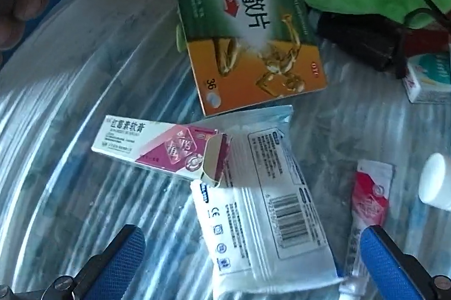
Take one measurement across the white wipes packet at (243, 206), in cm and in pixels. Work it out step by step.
Real size: about 6.4 cm
Edge pixels: (198, 216), (309, 193)
Size in pixels = sqrt((309 - 198)^2 + (216 - 193)^2) = 113 px
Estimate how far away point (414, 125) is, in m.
0.168
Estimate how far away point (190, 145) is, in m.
0.138
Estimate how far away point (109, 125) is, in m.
0.166
